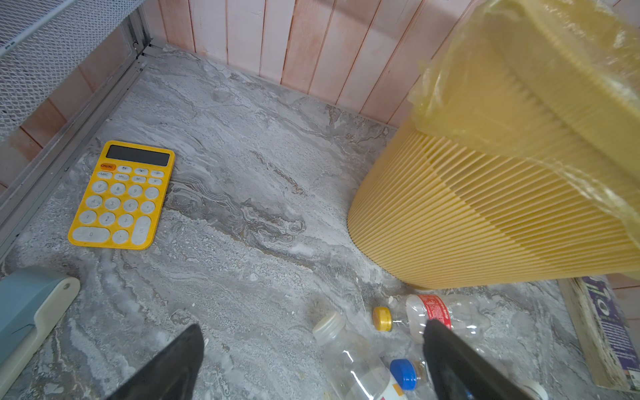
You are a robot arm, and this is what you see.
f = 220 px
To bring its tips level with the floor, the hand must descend 22.7cm.
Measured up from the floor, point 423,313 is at 5.1cm.
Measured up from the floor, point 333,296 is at 0.0cm.
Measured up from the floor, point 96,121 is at 0.0cm.
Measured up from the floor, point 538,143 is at 26.7cm.
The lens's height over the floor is 32.9cm.
